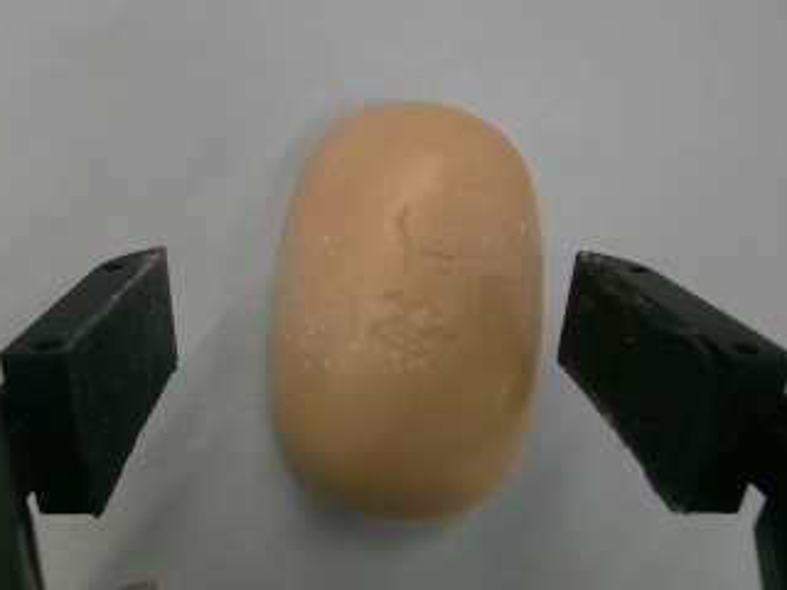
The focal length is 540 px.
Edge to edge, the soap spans 5.5cm.
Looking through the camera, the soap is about 10.5cm away.
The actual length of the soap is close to 9.0cm.
